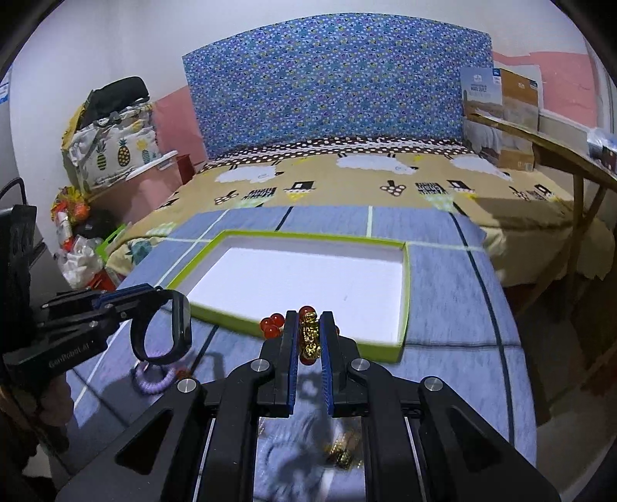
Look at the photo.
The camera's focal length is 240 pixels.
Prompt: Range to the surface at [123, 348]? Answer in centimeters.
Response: around 22.9 centimetres

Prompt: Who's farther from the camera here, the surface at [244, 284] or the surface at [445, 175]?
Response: the surface at [445, 175]

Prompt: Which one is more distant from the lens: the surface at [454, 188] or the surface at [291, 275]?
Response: the surface at [454, 188]

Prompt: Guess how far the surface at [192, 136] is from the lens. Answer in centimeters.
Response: around 133.6 centimetres

